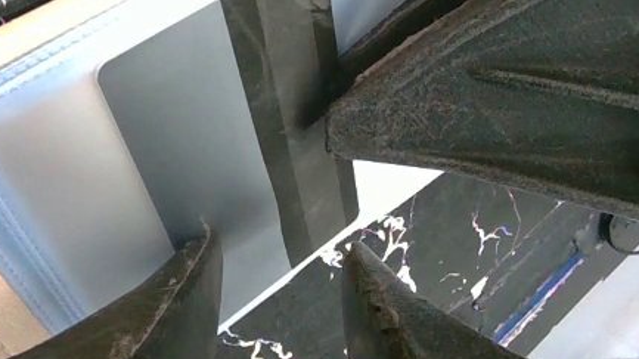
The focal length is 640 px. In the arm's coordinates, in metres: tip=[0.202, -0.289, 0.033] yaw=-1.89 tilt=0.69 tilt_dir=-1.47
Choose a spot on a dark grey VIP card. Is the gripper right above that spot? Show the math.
Dark grey VIP card: at (216, 90)
Where the gripper would land: (237, 211)
Offset right in the picture ~ -0.003 m
Offset up in the picture ~ 0.035 m
Picture right, in the arm's axes = (cos(yaw), sin(yaw)) = (cos(-1.89), sin(-1.89)) = (-0.314, -0.949)
Picture up, in the arm's axes = (-sin(yaw), cos(yaw)) = (0.949, -0.314)
Move = offset right * picture right + offset up * picture up = -0.003 * (-0.314, -0.949) + 0.035 * (0.949, -0.314) = (0.034, -0.008) m
Target = tip + move = (0.202, -0.289) + (0.034, -0.008) = (0.236, -0.297) m
Distance to move = sqrt(0.034**2 + (-0.008)**2) = 0.035 m
Lined up (within 0.02 m)? 0.035 >= 0.02, so no
